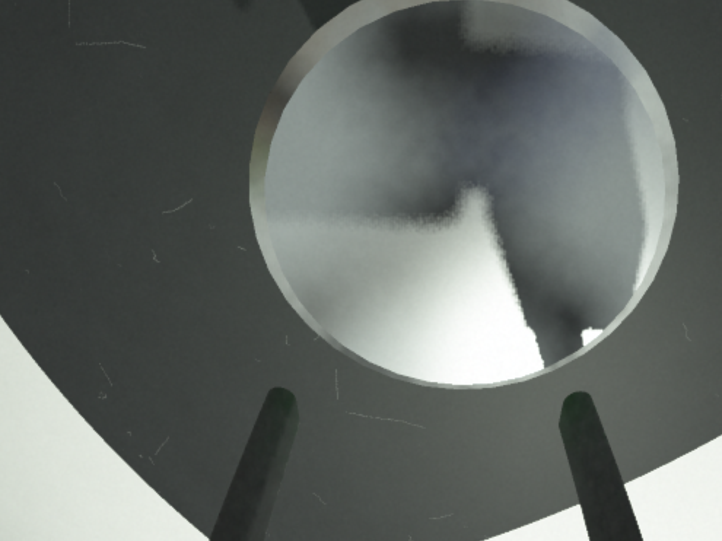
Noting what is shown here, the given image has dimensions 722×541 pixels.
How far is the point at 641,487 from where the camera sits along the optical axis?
0.24m

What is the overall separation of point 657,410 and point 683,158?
4.94 inches

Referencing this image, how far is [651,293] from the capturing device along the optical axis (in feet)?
0.64

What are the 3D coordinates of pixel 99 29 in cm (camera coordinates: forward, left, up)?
(18.6, 11.5, 10.2)

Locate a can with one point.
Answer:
[464,181]

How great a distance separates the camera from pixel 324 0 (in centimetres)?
17.0

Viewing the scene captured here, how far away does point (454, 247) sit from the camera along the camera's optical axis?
0.235 feet

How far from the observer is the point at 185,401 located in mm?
258

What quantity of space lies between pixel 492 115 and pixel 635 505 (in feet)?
0.91

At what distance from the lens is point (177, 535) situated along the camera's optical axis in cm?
31.9

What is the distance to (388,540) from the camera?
0.28 meters

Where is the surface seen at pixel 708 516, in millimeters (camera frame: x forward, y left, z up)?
(244, -214, -158)

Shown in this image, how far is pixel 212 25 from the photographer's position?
179 mm
